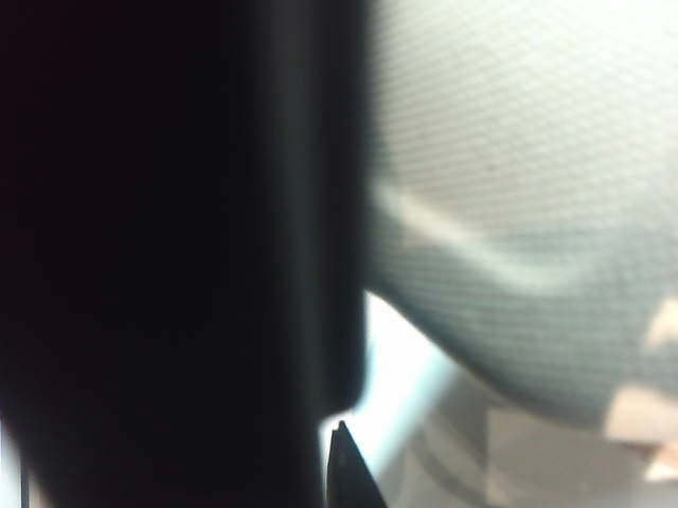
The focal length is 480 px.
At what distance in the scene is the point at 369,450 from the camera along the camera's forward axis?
0.150 meters

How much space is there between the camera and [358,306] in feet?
0.503
